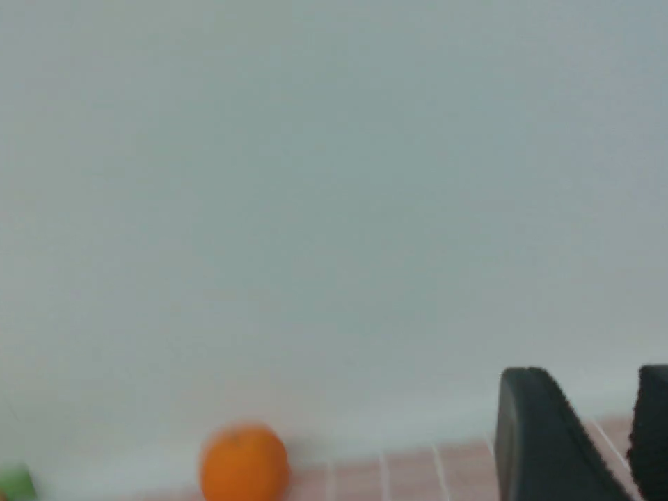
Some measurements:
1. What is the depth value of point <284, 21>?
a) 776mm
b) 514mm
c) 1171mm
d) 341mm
b)
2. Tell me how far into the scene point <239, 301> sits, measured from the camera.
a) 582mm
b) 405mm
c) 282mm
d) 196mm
a)
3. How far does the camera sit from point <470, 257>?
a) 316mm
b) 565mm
b)
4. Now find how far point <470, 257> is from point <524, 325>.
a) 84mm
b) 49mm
a)
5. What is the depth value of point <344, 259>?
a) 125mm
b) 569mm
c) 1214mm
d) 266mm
b)
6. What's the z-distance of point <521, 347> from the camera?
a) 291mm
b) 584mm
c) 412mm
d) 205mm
b)
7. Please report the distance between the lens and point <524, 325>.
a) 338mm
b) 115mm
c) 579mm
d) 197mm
c)
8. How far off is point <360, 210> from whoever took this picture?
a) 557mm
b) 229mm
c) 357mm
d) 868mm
a)
